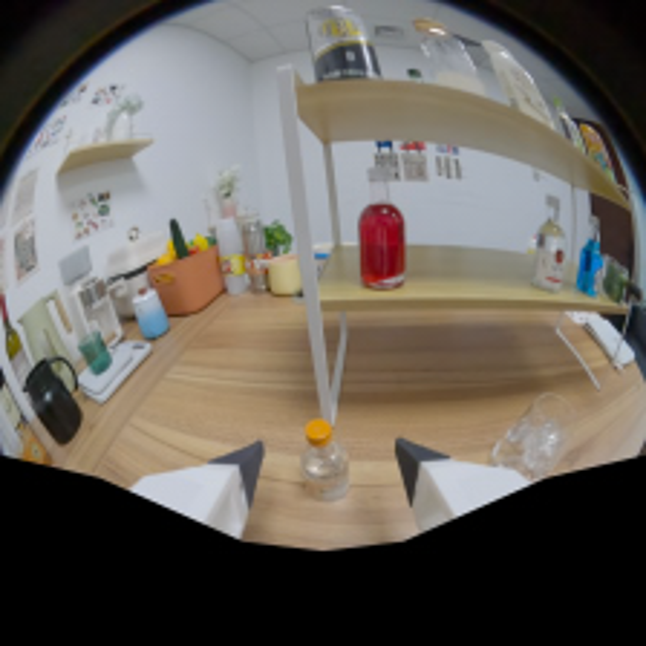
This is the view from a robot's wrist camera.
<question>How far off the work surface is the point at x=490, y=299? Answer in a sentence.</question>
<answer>Measured up from the work surface, the point at x=490, y=299 is at 15.9 centimeters.</answer>
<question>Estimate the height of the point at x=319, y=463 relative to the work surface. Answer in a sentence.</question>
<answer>Measured up from the work surface, the point at x=319, y=463 is at 6.8 centimeters.</answer>
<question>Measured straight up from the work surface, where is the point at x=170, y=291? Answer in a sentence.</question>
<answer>Relative to the work surface, the height of the point at x=170, y=291 is 7.9 centimeters.</answer>
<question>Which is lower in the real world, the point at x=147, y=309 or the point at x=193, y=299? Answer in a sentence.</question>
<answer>Of the point at x=147, y=309 and the point at x=193, y=299, the point at x=193, y=299 is lower.</answer>
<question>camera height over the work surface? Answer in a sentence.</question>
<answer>The camera is 23.8 centimeters above the work surface.</answer>
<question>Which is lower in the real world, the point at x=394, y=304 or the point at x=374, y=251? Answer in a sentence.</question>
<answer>The one that's lower is the point at x=394, y=304.</answer>
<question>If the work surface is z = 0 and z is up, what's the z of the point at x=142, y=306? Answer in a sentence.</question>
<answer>The point at x=142, y=306 is 8.8 centimeters above the work surface.</answer>
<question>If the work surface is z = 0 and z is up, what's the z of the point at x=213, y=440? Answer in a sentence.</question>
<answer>The point at x=213, y=440 is 0.0 centimeters above the work surface.</answer>
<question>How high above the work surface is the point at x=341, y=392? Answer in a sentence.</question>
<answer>Measured up from the work surface, the point at x=341, y=392 is at 0.0 centimeters.</answer>
